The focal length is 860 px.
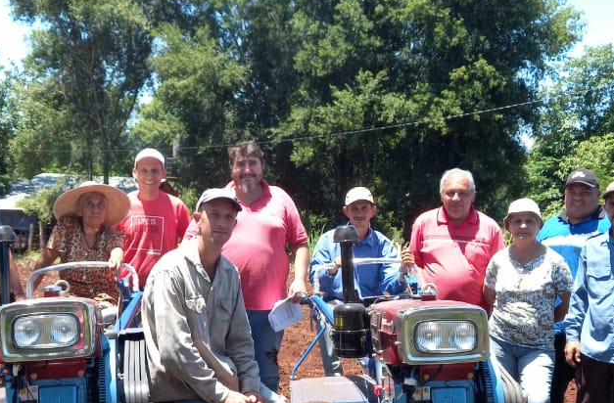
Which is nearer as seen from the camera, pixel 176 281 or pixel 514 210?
pixel 176 281

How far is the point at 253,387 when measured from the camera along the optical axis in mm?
4273

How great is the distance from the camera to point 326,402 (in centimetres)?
479

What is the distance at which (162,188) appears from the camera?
570cm

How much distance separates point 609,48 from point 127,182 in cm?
2350

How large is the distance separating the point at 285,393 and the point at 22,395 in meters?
3.93

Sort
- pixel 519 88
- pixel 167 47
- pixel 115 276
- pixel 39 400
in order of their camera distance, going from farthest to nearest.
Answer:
pixel 167 47 > pixel 519 88 > pixel 115 276 > pixel 39 400

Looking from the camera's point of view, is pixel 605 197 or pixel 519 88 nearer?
pixel 605 197

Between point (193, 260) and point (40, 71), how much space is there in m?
34.7

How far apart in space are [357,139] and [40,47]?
15473 millimetres

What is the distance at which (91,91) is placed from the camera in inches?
1432

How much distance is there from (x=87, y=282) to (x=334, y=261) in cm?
155

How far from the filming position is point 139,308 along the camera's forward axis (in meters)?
5.16

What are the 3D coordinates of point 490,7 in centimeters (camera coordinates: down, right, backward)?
(-630, 591, -2827)

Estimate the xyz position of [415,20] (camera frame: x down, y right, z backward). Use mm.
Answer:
(-5892, 3503, -28174)

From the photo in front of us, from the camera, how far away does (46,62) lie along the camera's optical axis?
36203 millimetres

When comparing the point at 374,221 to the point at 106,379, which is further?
the point at 374,221

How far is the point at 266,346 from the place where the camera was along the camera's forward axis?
525 cm

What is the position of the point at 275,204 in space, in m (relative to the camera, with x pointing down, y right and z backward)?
(0.02, -0.20, -5.42)

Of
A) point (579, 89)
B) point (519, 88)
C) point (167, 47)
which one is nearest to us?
point (519, 88)

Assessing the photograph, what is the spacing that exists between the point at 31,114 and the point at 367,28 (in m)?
16.6

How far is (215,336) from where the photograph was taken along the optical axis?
4247 mm

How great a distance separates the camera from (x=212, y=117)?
1270 inches
